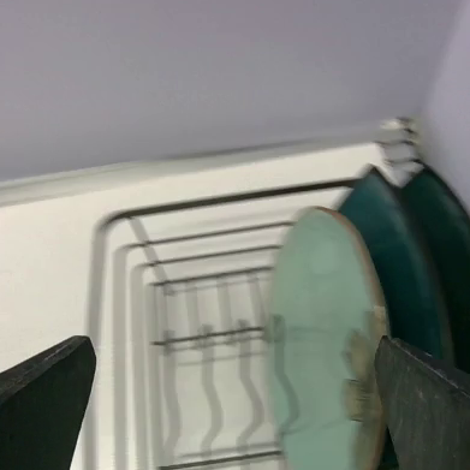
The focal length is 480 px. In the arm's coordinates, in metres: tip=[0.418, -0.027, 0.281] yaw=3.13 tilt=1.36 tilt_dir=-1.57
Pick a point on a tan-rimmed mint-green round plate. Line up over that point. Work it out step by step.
Tan-rimmed mint-green round plate: at (326, 349)
Spot straight below the gripper: (255, 466)
Error right in the picture ≈ 0.050 m
Error up in the picture ≈ 0.055 m
Picture right, in the arm's axes = (cos(yaw), sin(yaw)) = (cos(3.13), sin(3.13)) = (-1.000, 0.012)
Picture up, in the arm's axes = (-sin(yaw), cos(yaw)) = (-0.012, -1.000)
Move = error right · picture right + error up · picture up = 0.050 · (-1.000, 0.012) + 0.055 · (-0.012, -1.000) = (-0.051, -0.054) m
Goal = tip + move = (0.418, -0.027) + (-0.051, -0.054) = (0.367, -0.081) m
Distance to move = √((-0.051)² + (-0.054)²) = 0.074 m
Lined up to begin with (within 0.02 m)? 0.074 ≥ 0.02, so no
